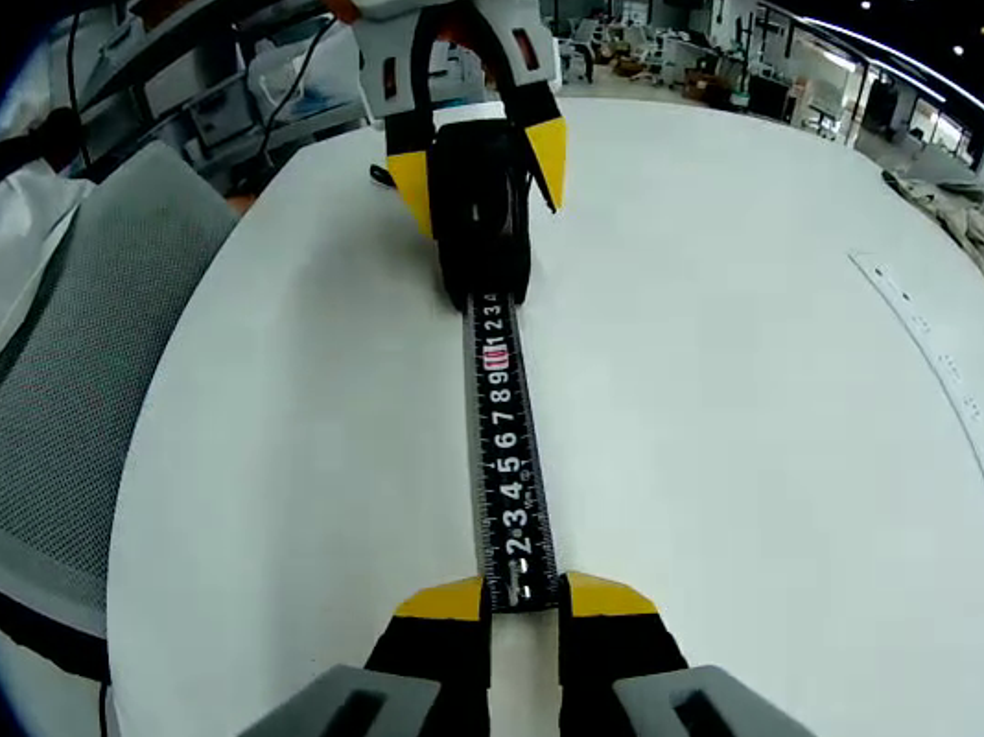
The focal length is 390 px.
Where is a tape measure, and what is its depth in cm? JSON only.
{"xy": [518, 566], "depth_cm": 11.5}
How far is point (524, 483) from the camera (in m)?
0.132
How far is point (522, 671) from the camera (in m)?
0.107
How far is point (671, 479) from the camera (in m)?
0.145
